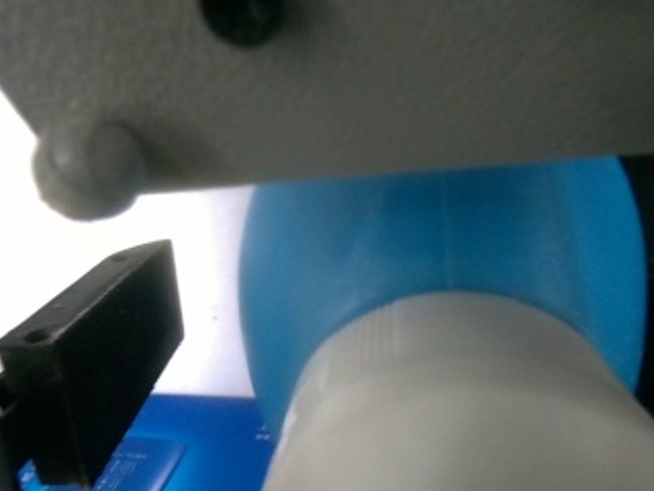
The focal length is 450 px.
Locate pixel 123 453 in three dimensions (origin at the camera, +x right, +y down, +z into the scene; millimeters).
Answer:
(-122, 124, 266)

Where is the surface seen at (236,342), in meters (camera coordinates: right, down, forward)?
(-0.060, 0.065, 0.296)

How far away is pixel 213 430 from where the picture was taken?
0.920 ft

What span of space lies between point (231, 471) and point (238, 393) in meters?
0.065

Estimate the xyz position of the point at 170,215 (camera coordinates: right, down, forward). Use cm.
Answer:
(-9.5, -1.8, 27.1)

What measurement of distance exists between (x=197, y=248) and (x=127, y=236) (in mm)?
45

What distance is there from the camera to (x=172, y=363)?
1.011 feet

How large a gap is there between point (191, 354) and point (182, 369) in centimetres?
1.4

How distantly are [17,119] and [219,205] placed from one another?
0.425 feet

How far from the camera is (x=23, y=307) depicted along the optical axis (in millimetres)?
308

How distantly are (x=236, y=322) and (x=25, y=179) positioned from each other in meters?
0.157

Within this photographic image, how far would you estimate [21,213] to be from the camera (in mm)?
284

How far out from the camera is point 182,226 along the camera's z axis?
27.2 centimetres

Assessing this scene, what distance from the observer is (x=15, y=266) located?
11.71 inches

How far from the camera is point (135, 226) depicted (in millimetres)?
276

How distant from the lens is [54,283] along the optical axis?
0.298 meters

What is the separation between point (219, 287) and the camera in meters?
0.283
